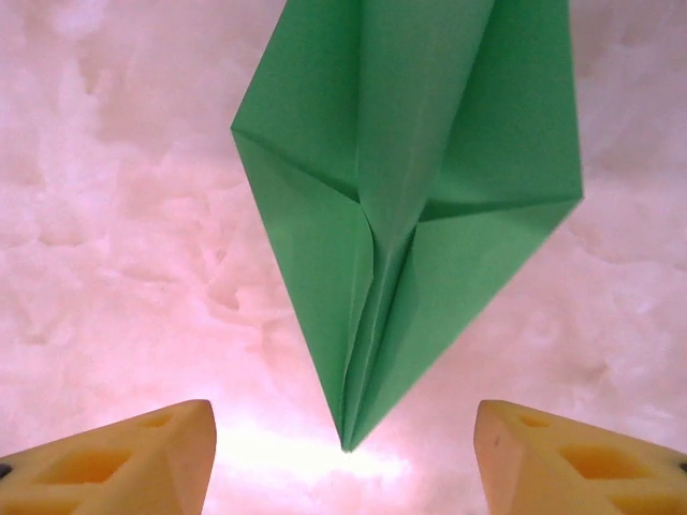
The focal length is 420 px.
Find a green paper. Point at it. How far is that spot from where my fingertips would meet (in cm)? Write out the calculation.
Where the fingertips would meet: at (346, 421), depth ≈ 9.3 cm
Green paper: at (404, 129), depth ≈ 14.0 cm
Ahead = object depth − fingertip depth = 14.0 − 9.3 = 4.7 cm
Right of the fingertips ≈ 2.0 cm
Down from the fingertips ≈ -8.0 cm
Distance = √(ahead² + right² + down²) = √(4.7² + 2.0² + (-8.0)²) = 9.5 cm
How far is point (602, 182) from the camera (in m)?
0.16
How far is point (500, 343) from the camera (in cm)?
17.3
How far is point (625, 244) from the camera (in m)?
0.16
